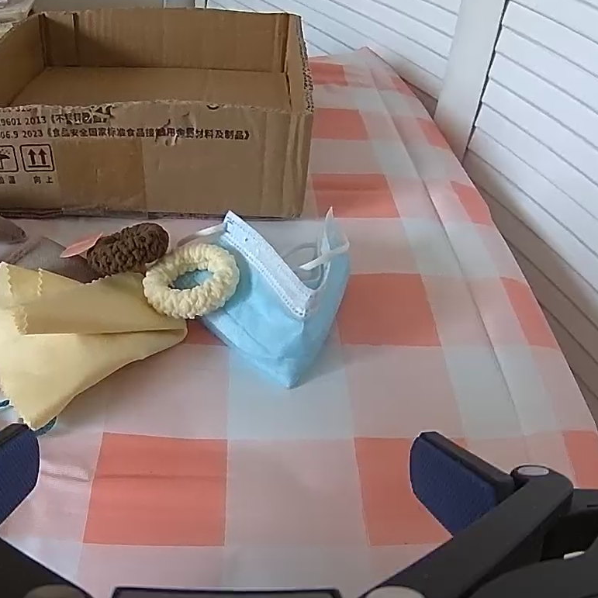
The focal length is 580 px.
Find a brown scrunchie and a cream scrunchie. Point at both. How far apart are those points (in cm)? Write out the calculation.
Brown scrunchie: at (139, 245), depth ≈ 28.1 cm
Cream scrunchie: at (188, 304), depth ≈ 27.4 cm
Gap across the image ≈ 3.8 cm
Depth gap = 28.1 - 27.4 = 0.7 cm
Total distance = sqrt(gap across the image^2 + depth gap^2) = sqrt(3.8^2 + 0.7^2) = 3.9 cm
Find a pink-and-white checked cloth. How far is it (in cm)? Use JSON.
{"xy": [188, 472], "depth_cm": 23.9}
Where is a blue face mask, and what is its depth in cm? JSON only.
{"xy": [278, 318], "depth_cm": 26.3}
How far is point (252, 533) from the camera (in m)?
0.217
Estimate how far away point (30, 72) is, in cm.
50.1
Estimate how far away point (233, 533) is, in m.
0.217
